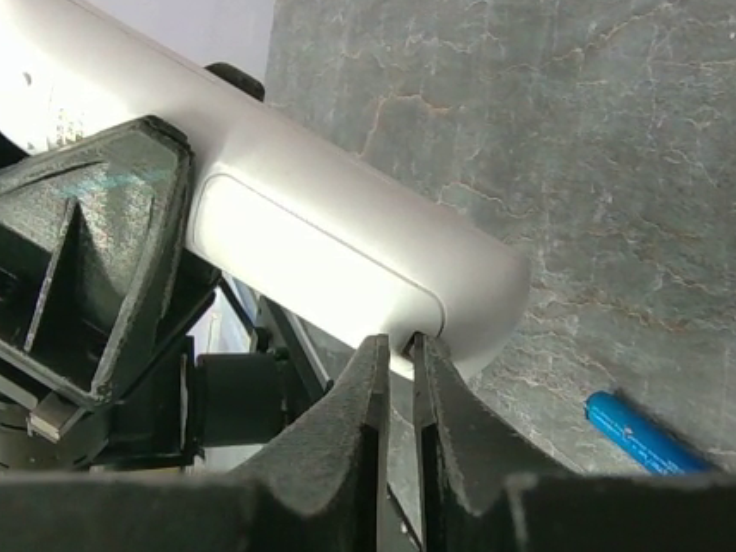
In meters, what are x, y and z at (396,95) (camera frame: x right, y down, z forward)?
(0.015, -0.093, 0.346)

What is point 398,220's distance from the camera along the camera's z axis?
5.56 inches

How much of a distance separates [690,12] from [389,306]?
0.118 meters

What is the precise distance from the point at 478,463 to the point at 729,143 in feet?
0.413

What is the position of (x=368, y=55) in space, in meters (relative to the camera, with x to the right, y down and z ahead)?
(0.001, -0.126, 0.383)

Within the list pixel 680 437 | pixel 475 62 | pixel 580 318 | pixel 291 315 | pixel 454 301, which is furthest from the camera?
pixel 291 315

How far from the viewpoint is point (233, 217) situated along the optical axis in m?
0.148

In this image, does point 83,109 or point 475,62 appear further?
point 475,62

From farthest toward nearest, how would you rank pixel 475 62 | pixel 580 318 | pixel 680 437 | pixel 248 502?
pixel 475 62, pixel 580 318, pixel 680 437, pixel 248 502

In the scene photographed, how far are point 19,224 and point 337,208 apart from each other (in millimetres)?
87

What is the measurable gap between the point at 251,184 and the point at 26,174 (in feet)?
0.182

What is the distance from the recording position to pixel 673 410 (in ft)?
0.578

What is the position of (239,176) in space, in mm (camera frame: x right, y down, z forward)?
(-27, -21, 142)

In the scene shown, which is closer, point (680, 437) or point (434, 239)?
point (434, 239)

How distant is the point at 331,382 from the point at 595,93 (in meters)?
0.263

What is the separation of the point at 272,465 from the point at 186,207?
0.082 metres

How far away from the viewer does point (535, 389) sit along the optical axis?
0.762 feet

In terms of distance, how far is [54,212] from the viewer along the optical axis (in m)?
0.164

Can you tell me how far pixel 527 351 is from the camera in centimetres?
23.7

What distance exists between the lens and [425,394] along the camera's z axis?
0.111m

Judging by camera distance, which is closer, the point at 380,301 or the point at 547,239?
the point at 380,301

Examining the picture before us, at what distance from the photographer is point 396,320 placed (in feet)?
0.472

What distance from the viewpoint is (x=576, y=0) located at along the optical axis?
8.56 inches
